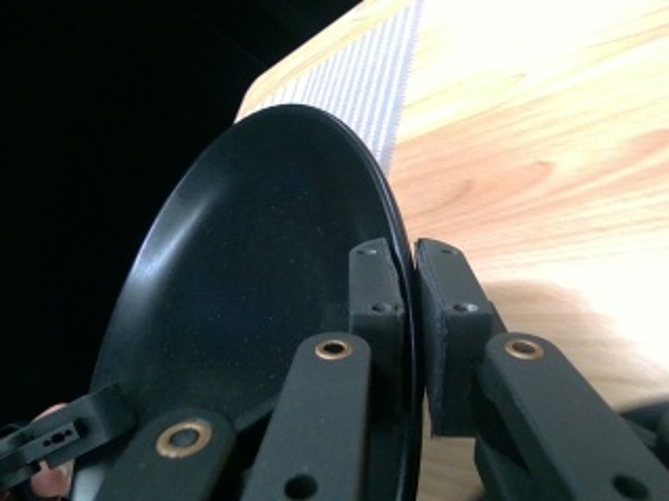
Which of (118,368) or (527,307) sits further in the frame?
(118,368)

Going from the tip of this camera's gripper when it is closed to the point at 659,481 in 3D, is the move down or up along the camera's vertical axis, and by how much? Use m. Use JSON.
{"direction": "down", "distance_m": 0.017}

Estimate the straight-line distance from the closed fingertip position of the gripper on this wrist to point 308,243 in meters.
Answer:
0.06

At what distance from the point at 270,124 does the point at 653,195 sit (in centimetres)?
15.0

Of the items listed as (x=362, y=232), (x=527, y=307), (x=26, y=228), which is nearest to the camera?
(x=362, y=232)

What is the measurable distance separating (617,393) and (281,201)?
140 millimetres

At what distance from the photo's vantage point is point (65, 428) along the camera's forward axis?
0.21 meters

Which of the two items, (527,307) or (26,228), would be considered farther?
(26,228)

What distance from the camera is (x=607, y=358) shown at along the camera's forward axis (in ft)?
0.50

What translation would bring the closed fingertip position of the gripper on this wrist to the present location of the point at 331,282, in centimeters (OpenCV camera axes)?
(-1.7, 0.4, 3.8)

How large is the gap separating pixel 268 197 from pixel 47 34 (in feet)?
2.02

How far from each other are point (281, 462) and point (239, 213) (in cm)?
16.8

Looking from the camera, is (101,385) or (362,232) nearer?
(362,232)

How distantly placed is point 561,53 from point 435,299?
0.21 metres

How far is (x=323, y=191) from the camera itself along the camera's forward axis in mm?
163

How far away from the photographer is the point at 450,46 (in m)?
0.30

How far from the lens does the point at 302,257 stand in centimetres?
17.0

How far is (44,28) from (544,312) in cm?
71.8

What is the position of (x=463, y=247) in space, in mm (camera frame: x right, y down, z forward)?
(64, -2, 222)

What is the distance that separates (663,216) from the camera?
0.16 m

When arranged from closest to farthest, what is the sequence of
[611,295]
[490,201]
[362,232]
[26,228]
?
1. [362,232]
2. [611,295]
3. [490,201]
4. [26,228]

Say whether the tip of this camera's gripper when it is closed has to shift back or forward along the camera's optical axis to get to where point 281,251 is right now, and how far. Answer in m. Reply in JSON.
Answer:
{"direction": "forward", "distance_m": 0.070}

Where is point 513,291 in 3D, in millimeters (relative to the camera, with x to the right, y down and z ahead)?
(77, 18, 191)

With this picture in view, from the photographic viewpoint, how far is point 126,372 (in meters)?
0.23

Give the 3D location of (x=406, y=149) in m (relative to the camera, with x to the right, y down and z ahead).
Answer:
(0.047, -0.065, 0.289)

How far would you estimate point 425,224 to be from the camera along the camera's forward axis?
25.0 centimetres

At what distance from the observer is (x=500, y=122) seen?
23.6cm
